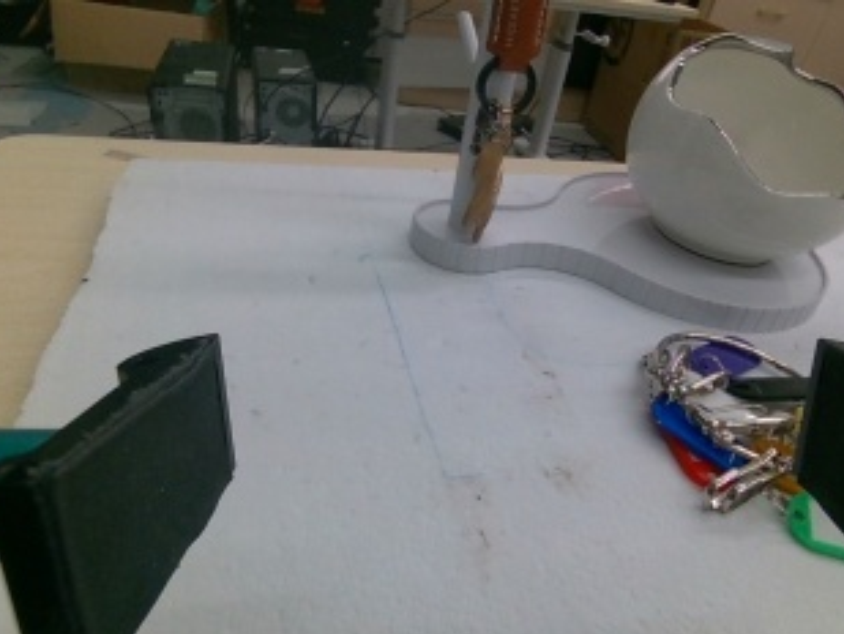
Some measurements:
[request] Right or left: which direction should I push the white egg-shaped bowl at x=725, y=170 to widen its gap from the photo's centre line?
[reply] right
[request] Measuring x from the photo's centre, increasing to the right, is the white stand at x=583, y=236's horizontal error positive or negative?
[reply] positive
